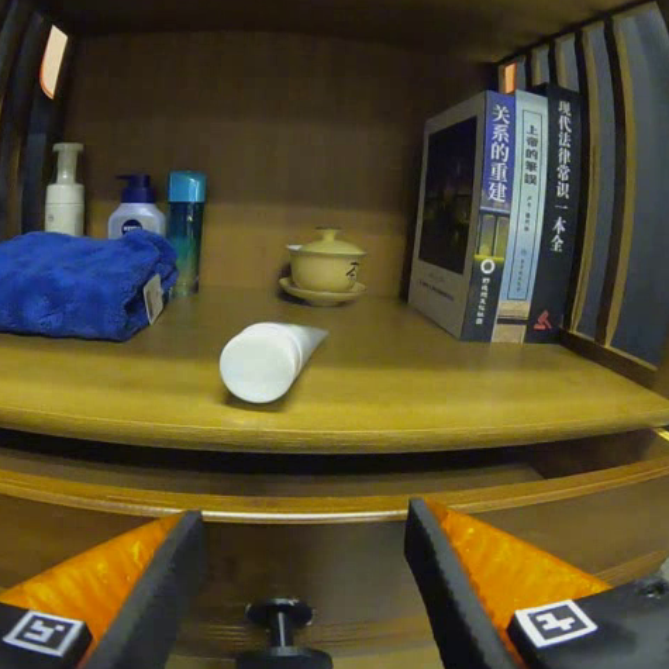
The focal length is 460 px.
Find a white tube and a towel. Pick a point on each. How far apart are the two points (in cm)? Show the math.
White tube: pixel (266, 354), depth ≈ 22.2 cm
Towel: pixel (47, 283), depth ≈ 29.2 cm
Offset across the image ≈ 17.3 cm
Depth offset = 29.2 − 22.2 = 7.0 cm
Straight-line distance = √(offset across the image² + depth offset²) = √(17.3² + 7.0²) = 18.7 cm
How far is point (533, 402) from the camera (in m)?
0.255
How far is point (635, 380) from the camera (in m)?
0.289
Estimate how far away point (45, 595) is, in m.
0.078
